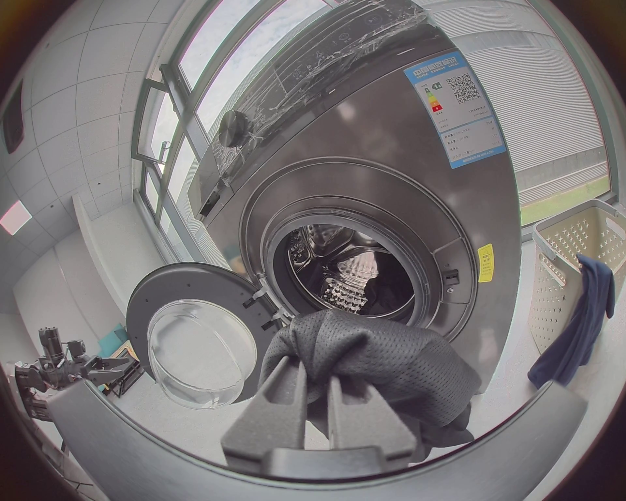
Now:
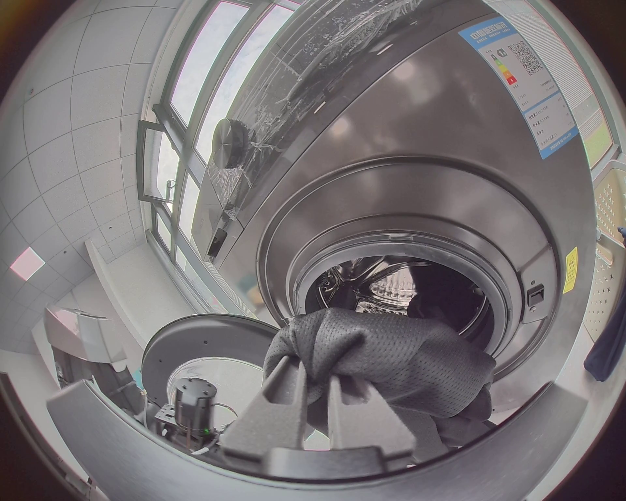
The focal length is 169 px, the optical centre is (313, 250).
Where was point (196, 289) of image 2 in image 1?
[177, 254]
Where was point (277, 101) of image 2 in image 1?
[270, 108]
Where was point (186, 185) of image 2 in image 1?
[180, 148]
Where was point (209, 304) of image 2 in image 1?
hidden
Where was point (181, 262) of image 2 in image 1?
[165, 224]
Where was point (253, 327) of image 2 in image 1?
[230, 278]
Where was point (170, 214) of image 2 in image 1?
[160, 175]
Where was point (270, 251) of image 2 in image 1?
[251, 214]
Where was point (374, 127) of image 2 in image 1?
[328, 136]
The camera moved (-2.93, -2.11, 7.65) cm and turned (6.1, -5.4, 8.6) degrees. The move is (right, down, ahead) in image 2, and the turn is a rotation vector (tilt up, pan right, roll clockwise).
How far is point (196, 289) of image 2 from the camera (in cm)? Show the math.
Match in image 1: (177, 254)
Lens distortion: too large to triangulate
Depth by eye ≈ 299.5 cm
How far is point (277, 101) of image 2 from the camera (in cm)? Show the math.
Match in image 1: (270, 108)
Lens distortion: too large to triangulate
Depth by eye ≈ 11.8 cm
